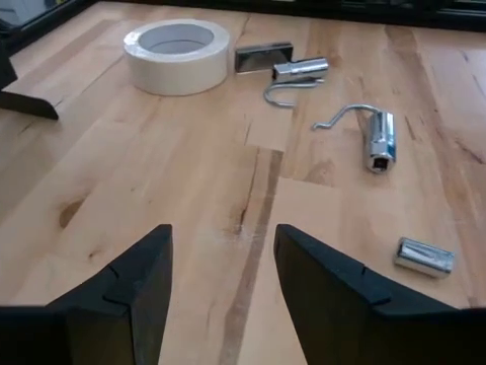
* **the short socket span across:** 0.016 metres
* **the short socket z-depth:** 0.188 metres
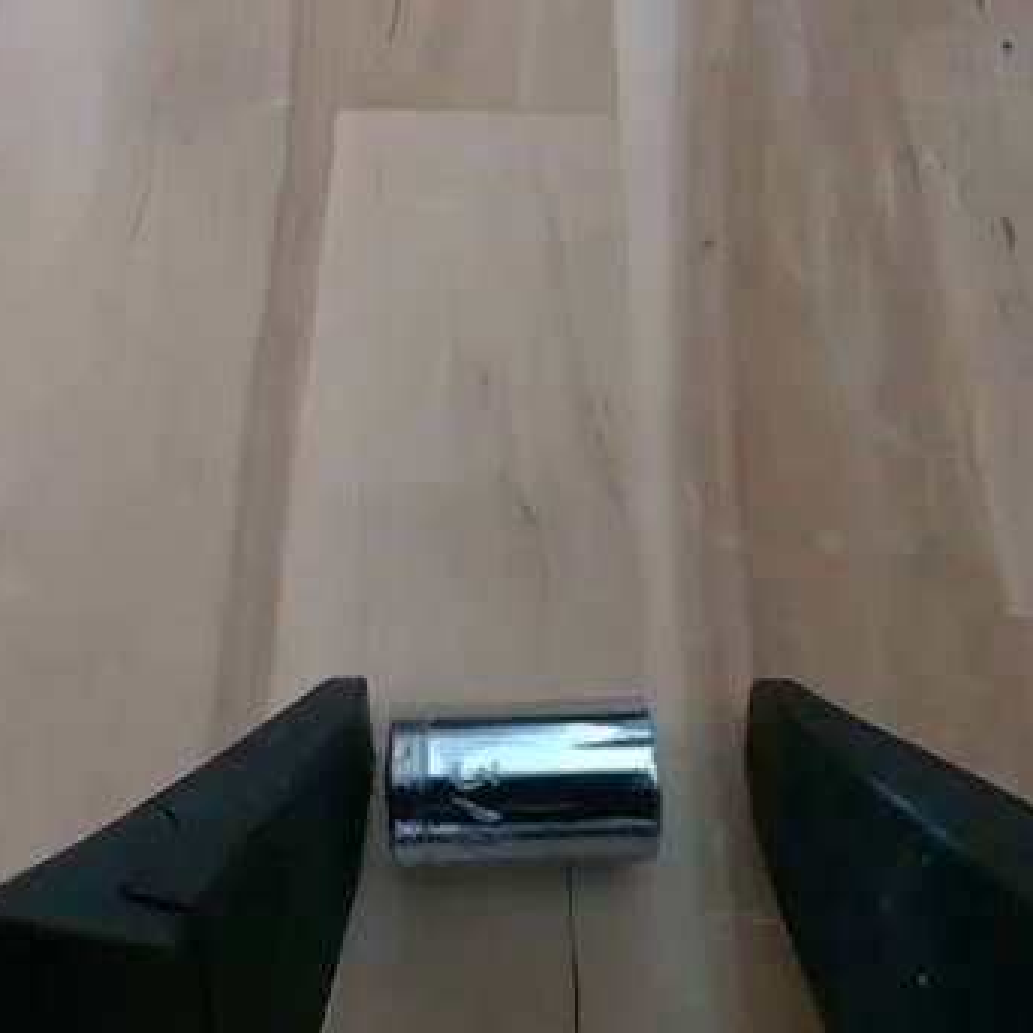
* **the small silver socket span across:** 0.014 metres
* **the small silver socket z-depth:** 0.095 metres
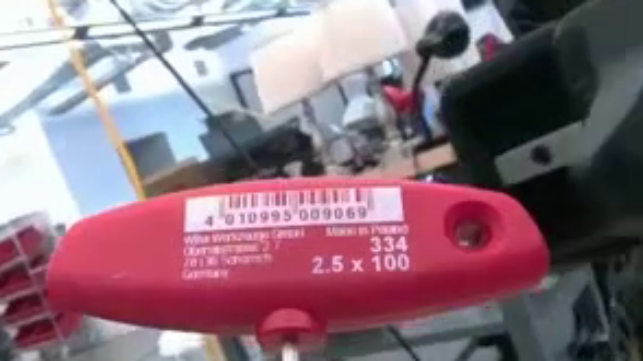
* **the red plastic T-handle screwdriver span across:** 0.027 metres
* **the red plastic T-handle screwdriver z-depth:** 0.108 metres
